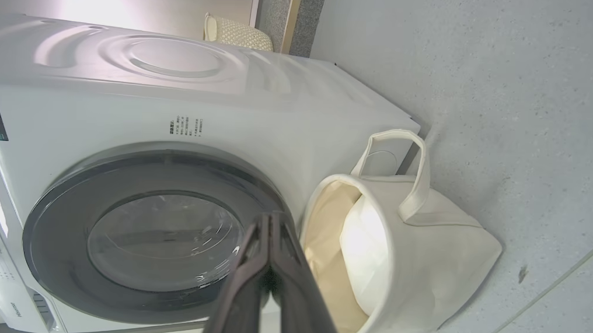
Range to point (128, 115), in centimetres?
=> I'd say 38.8 cm.
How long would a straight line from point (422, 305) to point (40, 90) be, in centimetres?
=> Roughly 56.2 cm.
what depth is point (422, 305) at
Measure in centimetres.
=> About 38.1 cm.
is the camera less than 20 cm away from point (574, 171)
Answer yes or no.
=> no
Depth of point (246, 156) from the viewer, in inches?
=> It's about 18.6 in away.
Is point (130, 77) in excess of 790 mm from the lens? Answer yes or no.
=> no
